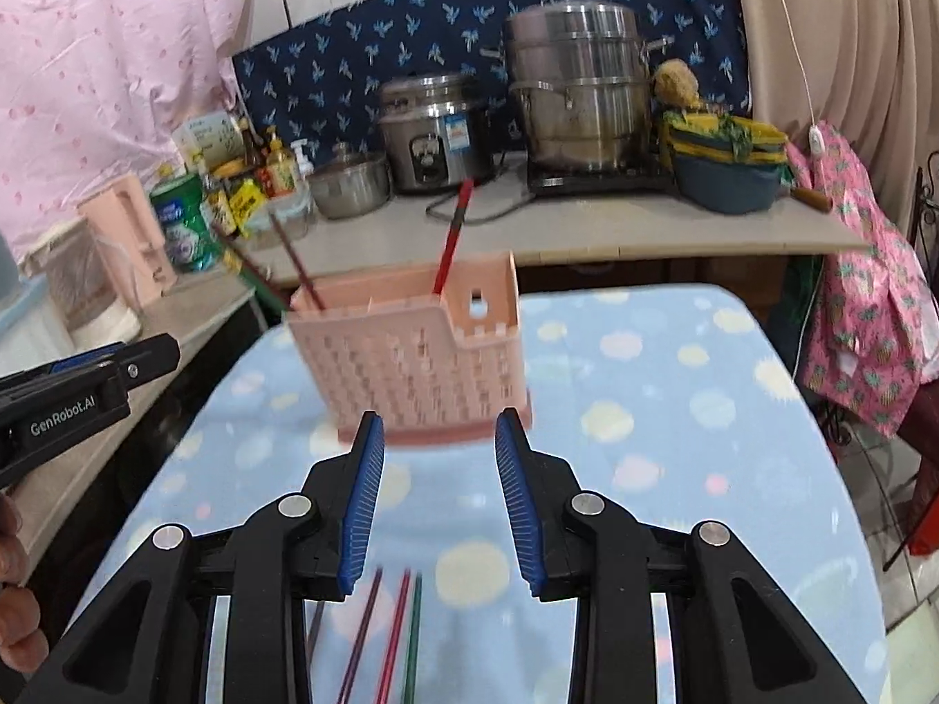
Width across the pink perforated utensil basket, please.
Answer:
about 0.177 metres
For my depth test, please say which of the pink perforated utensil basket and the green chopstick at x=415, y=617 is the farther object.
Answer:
the pink perforated utensil basket
